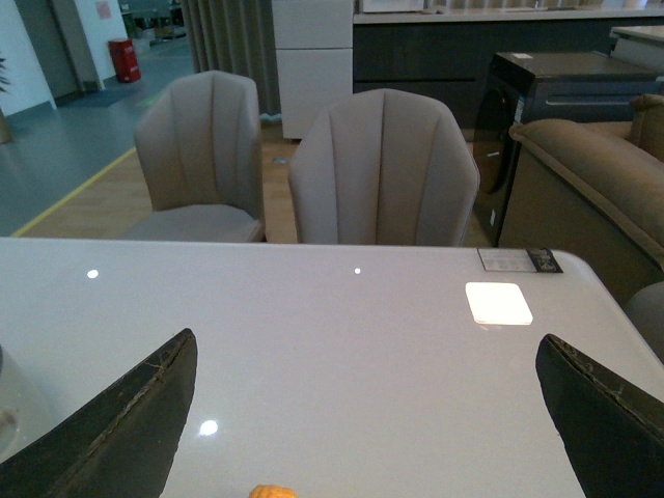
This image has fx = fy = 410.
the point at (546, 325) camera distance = 62.7 centimeters
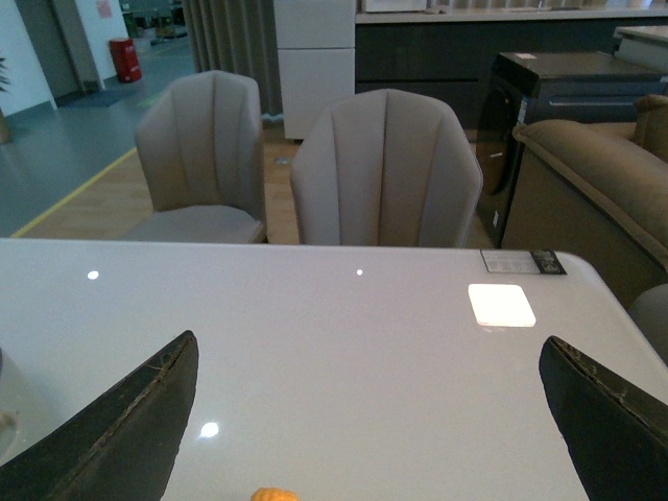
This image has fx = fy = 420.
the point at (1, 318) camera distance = 64.2 centimeters
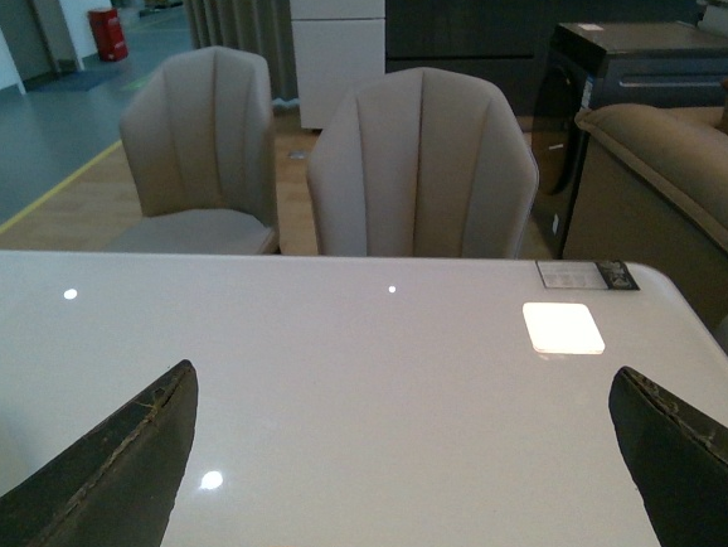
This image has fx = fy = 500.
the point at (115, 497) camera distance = 7.2 centimeters
